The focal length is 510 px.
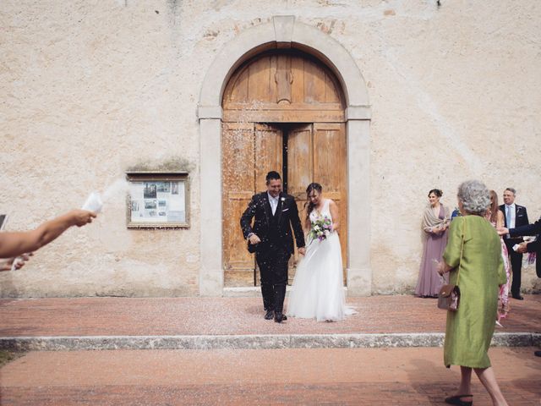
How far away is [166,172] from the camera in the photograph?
28.2 ft

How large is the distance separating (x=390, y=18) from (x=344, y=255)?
4.15 metres

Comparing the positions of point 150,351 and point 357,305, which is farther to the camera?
point 357,305

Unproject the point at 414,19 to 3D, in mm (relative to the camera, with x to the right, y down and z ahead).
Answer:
(2443, -3103, 8672)

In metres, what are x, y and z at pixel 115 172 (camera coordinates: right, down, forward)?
(-2.63, -0.52, 8.66)

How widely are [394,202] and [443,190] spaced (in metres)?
0.87

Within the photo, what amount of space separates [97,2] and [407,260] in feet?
22.4

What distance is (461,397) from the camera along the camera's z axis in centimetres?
405

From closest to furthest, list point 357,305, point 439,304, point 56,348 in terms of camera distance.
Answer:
point 439,304 < point 56,348 < point 357,305

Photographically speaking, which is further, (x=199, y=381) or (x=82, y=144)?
(x=82, y=144)

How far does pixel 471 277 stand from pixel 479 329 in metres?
0.39

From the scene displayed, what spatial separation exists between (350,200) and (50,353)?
203 inches

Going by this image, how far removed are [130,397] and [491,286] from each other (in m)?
3.03

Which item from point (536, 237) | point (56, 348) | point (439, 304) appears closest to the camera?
point (439, 304)

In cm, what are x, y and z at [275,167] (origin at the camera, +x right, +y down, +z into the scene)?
(10, -64, 907)

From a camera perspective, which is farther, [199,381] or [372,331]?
[372,331]

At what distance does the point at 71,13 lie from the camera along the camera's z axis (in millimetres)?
8602

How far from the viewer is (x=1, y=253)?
96.6 inches

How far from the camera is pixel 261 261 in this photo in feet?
22.5

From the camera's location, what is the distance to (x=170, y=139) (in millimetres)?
8680

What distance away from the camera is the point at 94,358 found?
18.2ft

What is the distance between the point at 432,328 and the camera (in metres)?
6.24

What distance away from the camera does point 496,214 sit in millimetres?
7371
